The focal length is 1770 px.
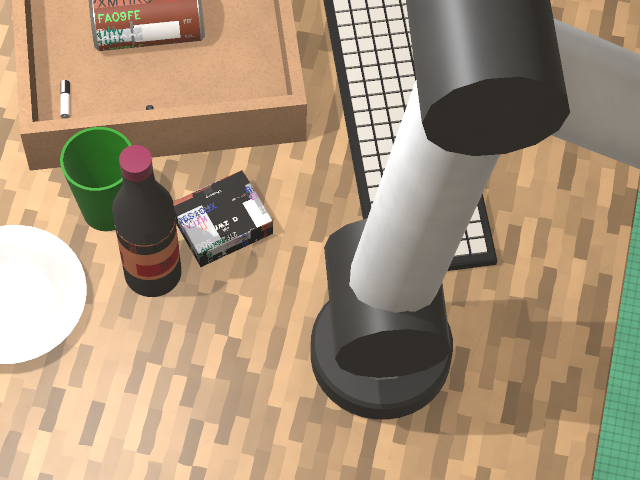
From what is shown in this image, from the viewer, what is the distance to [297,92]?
1864 millimetres

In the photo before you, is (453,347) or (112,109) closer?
(453,347)

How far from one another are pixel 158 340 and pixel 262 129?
10.12 inches

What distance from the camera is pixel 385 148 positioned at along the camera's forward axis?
6.235 feet

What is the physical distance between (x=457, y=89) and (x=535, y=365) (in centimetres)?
60.4

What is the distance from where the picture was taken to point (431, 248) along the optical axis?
4.963ft

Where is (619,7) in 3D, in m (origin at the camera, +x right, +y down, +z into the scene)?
(0.341, -0.265, 2.012)

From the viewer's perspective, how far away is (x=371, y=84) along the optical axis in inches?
76.32

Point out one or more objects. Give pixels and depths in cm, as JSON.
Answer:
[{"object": "box", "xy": [222, 218], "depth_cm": 184.4}, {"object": "cup", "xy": [94, 170], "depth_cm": 185.6}]

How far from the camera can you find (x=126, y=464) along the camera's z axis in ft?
5.728

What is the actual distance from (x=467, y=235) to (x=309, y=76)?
26.5 cm

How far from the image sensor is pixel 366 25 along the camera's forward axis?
1.975 meters

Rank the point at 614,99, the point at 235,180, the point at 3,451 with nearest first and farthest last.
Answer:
the point at 614,99
the point at 3,451
the point at 235,180

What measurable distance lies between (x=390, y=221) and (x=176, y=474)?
399 millimetres

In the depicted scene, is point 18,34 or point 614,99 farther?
point 18,34

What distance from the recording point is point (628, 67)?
1338 mm

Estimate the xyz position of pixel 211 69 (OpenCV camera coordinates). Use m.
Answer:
(-0.120, -0.189, 1.962)

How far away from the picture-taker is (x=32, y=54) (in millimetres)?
1944
